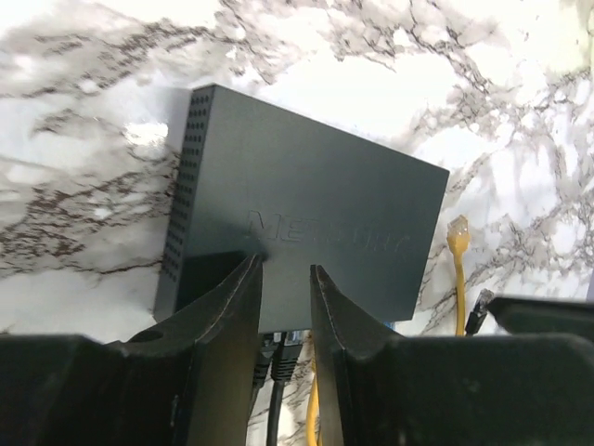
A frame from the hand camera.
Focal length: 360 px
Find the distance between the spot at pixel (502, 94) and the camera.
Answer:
From the look of it, the spot at pixel (502, 94) is 29.1 cm from the camera.
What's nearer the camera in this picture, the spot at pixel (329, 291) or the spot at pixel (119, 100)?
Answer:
Between the spot at pixel (119, 100) and the spot at pixel (329, 291), the nearer to the camera turns out to be the spot at pixel (329, 291).
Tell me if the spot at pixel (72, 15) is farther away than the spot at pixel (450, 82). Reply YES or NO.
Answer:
NO
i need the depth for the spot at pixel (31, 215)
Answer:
The camera sees the spot at pixel (31, 215) at a depth of 12.7 cm.
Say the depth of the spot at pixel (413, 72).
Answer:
In camera coordinates, the spot at pixel (413, 72) has a depth of 22.6 cm.
